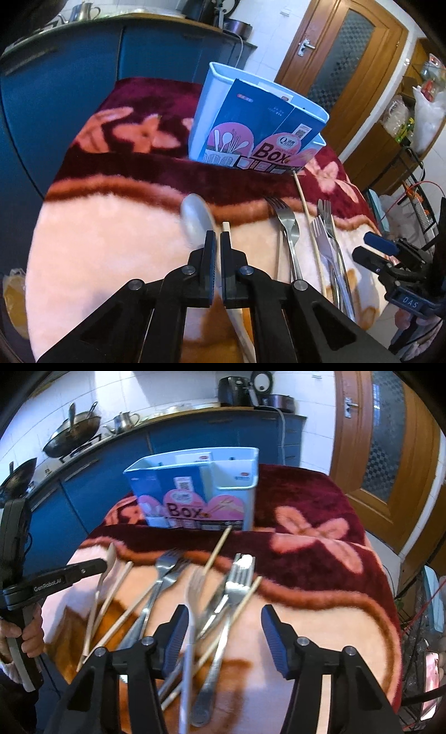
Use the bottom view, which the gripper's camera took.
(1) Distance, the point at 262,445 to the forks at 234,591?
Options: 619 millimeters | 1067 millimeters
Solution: 1067 millimeters
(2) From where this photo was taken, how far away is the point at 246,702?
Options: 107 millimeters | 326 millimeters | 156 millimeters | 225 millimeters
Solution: 107 millimeters
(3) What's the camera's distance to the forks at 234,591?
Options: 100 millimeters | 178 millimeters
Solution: 178 millimeters
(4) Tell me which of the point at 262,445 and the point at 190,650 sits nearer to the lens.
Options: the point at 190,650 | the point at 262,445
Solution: the point at 190,650
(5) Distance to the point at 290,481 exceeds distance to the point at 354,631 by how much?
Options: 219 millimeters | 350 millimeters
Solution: 219 millimeters
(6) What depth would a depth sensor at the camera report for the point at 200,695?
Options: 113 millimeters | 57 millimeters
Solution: 113 millimeters
